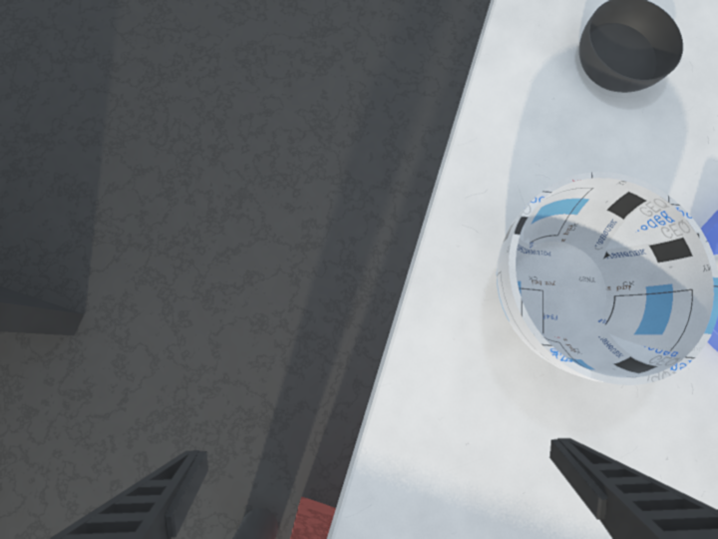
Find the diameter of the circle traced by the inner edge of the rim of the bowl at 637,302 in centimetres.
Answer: 12
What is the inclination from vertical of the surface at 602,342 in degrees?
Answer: 34
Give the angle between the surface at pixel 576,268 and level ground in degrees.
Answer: 0
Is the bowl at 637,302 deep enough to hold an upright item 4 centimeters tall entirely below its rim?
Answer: Yes
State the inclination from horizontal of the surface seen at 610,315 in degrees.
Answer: 51
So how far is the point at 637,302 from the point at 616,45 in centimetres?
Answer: 24
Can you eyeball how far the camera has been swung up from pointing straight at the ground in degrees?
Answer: 12
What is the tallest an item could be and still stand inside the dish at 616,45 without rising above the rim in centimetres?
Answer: 2
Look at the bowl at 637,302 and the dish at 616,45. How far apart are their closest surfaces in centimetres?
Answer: 12
